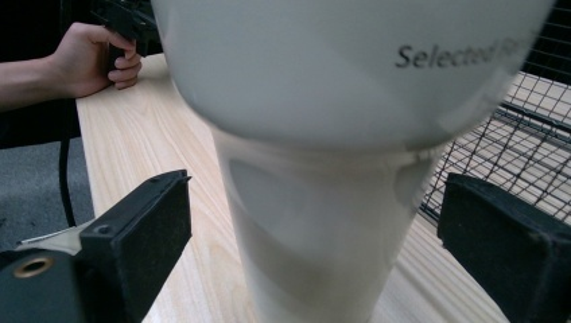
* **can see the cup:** Yes
